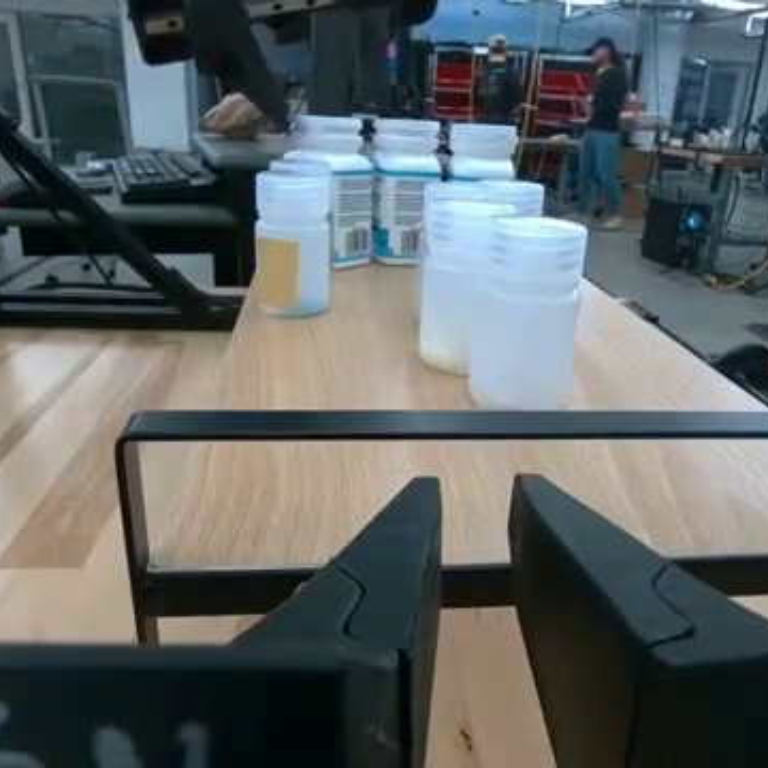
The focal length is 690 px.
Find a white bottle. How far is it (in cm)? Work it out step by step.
Location: (325, 135)
Opposite edges: (315, 116), (357, 263)
Size in the image = √((357 − 315)² + (263 − 116)²) = 153 px
Real size ≈ 8.9 cm
Distance = focal length × real size ÷ size in the image = 690 × 8.9 ÷ 153 = 40.1 cm
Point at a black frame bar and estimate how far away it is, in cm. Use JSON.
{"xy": [169, 589], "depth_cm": 15.5}
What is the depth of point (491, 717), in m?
0.268
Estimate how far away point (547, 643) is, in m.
0.084
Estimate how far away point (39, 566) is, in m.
0.389
